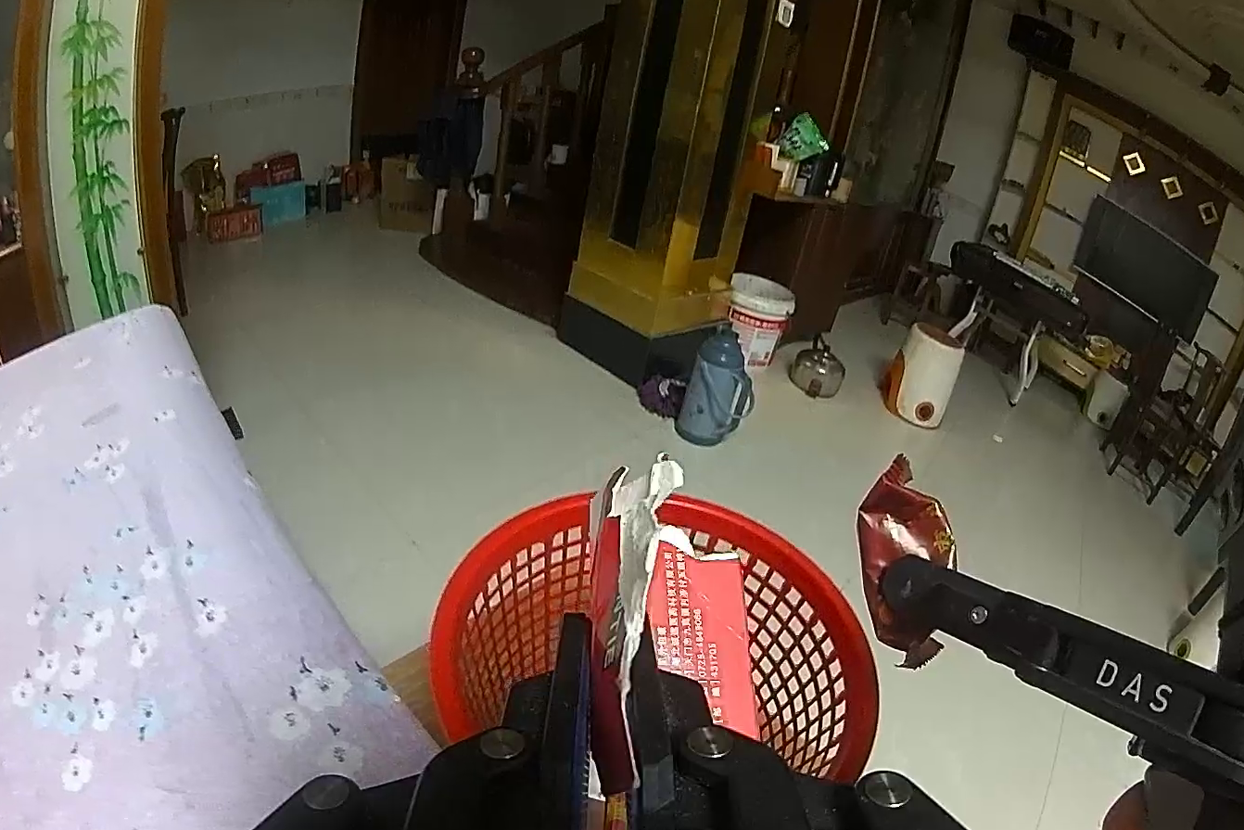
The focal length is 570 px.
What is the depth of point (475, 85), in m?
2.36
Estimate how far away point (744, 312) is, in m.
2.15
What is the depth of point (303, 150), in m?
3.46
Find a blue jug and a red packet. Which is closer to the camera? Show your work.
Blue jug: pixel (720, 389), depth ≈ 169.0 cm
Red packet: pixel (900, 523), depth ≈ 17.4 cm
Depths: 17.4 < 169.0
Answer: red packet
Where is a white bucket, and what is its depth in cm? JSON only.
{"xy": [761, 306], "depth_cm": 213.2}
